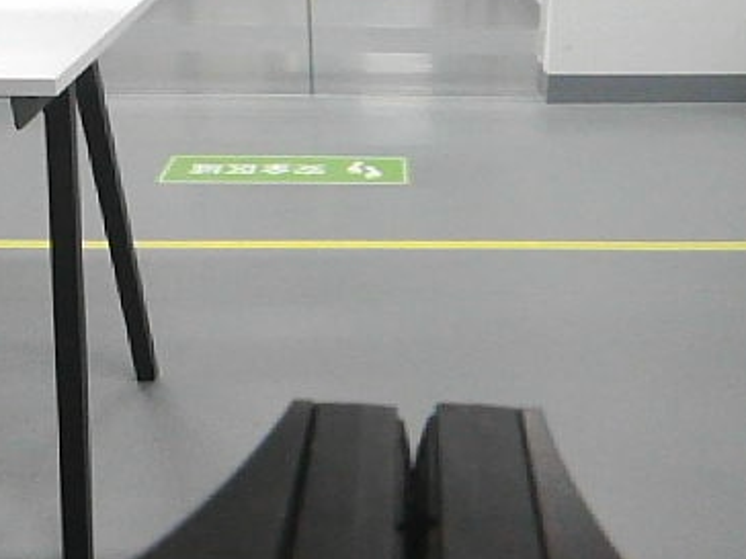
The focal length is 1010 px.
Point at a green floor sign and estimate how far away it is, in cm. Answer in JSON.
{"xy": [185, 168], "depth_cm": 306.7}
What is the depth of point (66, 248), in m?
1.391
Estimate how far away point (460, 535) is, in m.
0.091
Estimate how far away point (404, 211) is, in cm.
277.5
